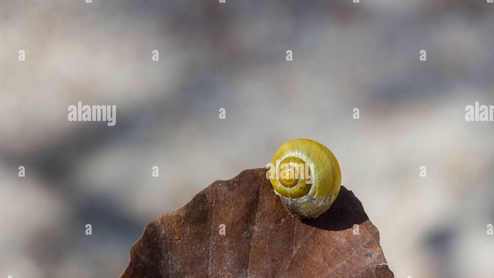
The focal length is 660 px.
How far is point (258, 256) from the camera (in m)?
0.135
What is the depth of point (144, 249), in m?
0.128
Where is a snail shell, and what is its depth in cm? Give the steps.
Location: (305, 177)
Edge pixels: (293, 139), (318, 216)
Span in pixels = √((318 − 293)² + (216 − 139)²) = 81 px
Physical span ≈ 1.7 cm
Depth = focal length × physical span / span in pixels = 660 × 1.7 / 81 = 13.9 cm
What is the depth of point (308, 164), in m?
0.145
